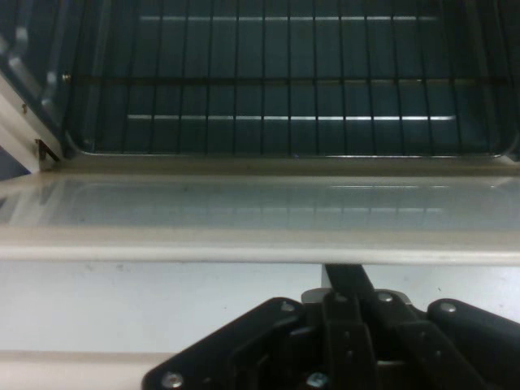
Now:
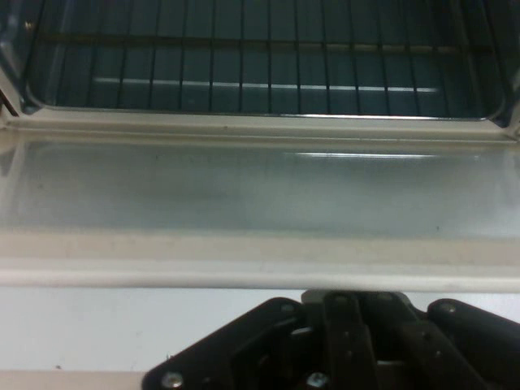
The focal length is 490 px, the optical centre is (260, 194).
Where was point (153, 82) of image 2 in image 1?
[182, 117]
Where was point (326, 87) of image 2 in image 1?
[342, 118]
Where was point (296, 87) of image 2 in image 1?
[314, 118]
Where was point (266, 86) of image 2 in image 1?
[286, 118]
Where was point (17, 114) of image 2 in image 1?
[58, 159]
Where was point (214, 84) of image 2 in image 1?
[237, 118]
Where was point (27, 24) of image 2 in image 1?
[64, 76]
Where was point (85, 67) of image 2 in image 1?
[118, 107]
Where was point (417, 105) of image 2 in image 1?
[430, 136]
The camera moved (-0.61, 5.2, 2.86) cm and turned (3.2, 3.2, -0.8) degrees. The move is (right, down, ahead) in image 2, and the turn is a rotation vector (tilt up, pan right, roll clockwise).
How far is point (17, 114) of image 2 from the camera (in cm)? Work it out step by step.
Same point in image 1: (58, 159)
Lens distortion: small
Without the rotation = (58, 159) rotated by (-3.2, -3.2, 0.8) degrees = (26, 183)
Parallax in y = 183 - 114 = 69 px
Pixels from centre = 183 - 194 = -11 px
Depth = (focal length · move down - pixels from centre · move ahead) / parallax = (490 · 5.2 - (-11) · 2.86) / 69 = (2548 - (-31.46)) / 69 = 2579.46 / 69 = 37.4 cm
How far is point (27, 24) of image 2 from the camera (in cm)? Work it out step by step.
Same point in image 1: (64, 76)
Lens distortion: small
Without the rotation = (64, 76) rotated by (-3.2, -3.2, 0.8) degrees = (36, 99)
Parallax in y = 99 - 24 = 75 px
Pixels from centre = 99 - 194 = -95 px
Depth = (focal length · move down - pixels from centre · move ahead) / parallax = (490 · 5.2 - (-95) · 2.86) / 75 = (2548 - (-271.7)) / 75 = 2819.7 / 75 = 37.6 cm
